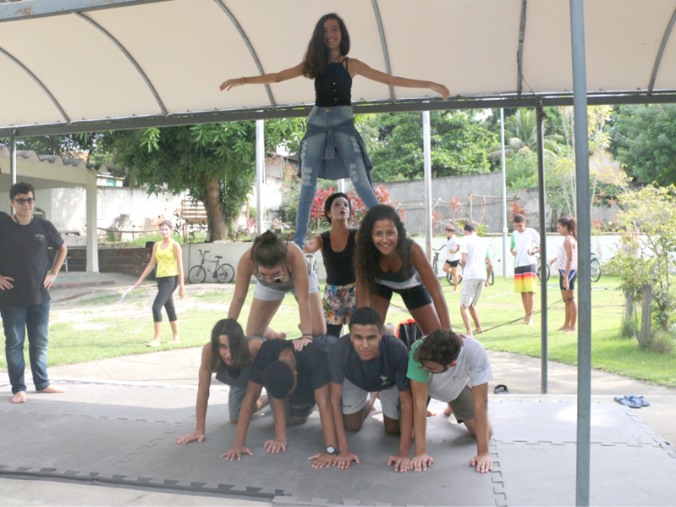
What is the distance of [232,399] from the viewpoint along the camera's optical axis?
4692mm

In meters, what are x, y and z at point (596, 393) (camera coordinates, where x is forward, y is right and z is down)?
(5.75, 2.70, 1.46)

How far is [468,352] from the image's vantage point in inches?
155

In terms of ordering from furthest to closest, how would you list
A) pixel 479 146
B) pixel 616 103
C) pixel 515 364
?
pixel 479 146 > pixel 515 364 > pixel 616 103

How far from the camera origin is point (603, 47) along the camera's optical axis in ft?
15.9

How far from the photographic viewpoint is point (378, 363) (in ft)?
13.0

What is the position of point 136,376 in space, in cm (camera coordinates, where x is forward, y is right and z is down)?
(684, -247, 151)

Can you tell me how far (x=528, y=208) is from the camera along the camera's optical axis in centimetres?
2855

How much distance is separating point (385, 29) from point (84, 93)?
335 centimetres

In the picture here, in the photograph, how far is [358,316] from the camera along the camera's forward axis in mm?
3846

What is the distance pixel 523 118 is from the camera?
3796 cm

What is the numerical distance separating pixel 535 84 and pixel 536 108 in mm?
399

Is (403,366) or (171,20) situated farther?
(171,20)

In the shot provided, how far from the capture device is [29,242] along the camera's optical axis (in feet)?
18.5

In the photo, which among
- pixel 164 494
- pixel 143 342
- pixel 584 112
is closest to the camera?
pixel 584 112

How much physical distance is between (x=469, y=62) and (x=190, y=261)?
1545 centimetres

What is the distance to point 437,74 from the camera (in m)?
5.42

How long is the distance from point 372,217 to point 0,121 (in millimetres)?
5163

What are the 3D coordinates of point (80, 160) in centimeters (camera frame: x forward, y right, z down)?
(1935, -892, -323)

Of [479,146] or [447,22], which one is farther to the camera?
[479,146]

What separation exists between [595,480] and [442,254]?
17.7 meters

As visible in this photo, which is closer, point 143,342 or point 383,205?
point 383,205

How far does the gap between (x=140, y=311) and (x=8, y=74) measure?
7360mm
